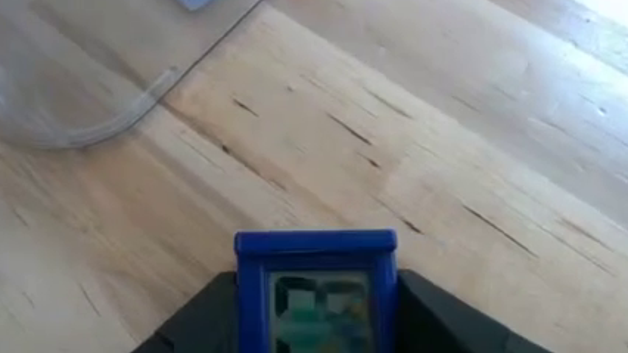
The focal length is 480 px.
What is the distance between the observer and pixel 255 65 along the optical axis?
0.379 ft

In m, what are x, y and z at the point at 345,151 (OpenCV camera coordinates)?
(0.007, -0.005, 0.109)

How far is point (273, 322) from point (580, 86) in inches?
3.70

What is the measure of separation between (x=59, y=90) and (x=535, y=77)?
11.4 centimetres

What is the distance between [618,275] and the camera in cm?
10.5

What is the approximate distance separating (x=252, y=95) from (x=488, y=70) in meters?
0.058

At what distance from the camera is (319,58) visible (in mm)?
118

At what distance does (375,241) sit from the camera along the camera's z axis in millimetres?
93

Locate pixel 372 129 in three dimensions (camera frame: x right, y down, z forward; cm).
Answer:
(1.3, -1.1, 11.2)

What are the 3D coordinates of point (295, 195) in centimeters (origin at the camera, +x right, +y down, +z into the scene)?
(-0.4, 0.4, 10.4)

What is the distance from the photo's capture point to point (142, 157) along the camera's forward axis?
0.104m

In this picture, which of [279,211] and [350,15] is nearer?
[279,211]

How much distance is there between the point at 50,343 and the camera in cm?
8.7

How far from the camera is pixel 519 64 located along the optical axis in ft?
0.404

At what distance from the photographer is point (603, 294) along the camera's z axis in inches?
4.05

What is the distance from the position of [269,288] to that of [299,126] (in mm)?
39

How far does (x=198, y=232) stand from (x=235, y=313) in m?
0.023

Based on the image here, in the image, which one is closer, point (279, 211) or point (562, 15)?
point (279, 211)

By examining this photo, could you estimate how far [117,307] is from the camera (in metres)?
0.091

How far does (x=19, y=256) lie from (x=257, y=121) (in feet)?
0.191
